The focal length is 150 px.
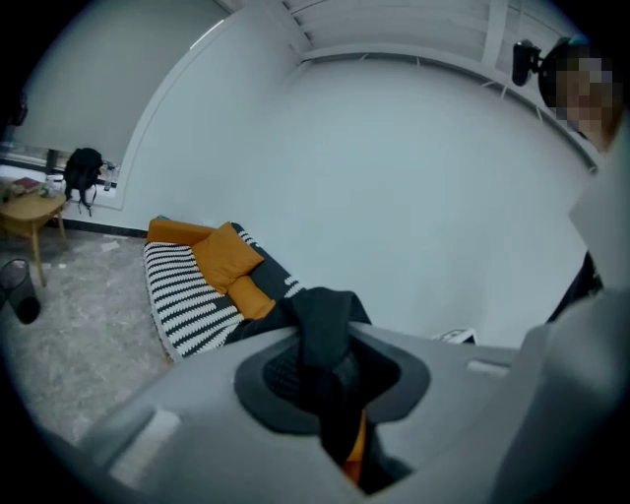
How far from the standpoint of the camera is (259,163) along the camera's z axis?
111.1 cm

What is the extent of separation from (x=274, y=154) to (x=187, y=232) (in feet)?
2.956

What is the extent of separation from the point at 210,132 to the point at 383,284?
1.910 metres

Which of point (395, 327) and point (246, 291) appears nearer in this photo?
point (395, 327)

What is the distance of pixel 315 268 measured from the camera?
0.843 m

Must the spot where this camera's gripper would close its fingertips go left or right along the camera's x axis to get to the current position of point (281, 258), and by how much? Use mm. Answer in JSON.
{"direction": "left", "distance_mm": 252}

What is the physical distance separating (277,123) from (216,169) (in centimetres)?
79.3

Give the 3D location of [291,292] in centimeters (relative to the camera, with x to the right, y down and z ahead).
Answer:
(-15.0, 23.2, 81.8)

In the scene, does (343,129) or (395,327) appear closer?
(395,327)

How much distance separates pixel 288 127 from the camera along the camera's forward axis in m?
1.022

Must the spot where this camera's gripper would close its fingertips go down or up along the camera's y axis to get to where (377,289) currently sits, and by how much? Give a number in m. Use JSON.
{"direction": "down", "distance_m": 0.134}

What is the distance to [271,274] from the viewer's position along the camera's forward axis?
0.889m

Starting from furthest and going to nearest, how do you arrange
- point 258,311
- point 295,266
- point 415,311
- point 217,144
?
point 217,144 > point 295,266 > point 258,311 > point 415,311

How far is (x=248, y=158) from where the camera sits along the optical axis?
1173 millimetres

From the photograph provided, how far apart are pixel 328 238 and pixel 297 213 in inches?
10.68

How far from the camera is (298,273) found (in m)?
0.887

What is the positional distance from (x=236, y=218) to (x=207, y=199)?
64.2 cm

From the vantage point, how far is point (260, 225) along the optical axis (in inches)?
41.35

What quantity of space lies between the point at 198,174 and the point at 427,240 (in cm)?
195.5

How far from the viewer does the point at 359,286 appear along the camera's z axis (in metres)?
0.731

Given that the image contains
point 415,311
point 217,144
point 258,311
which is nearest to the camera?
point 415,311

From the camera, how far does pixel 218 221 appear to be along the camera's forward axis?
1287 mm

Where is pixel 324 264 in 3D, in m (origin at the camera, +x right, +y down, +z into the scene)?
(0.033, 0.068, 0.822)

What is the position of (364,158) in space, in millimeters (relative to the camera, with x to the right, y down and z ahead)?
(267, -539, 759)

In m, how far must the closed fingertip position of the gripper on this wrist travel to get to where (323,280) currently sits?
0.715

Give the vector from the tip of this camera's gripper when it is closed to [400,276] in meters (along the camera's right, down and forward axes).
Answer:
(0.382, 0.062, 0.545)
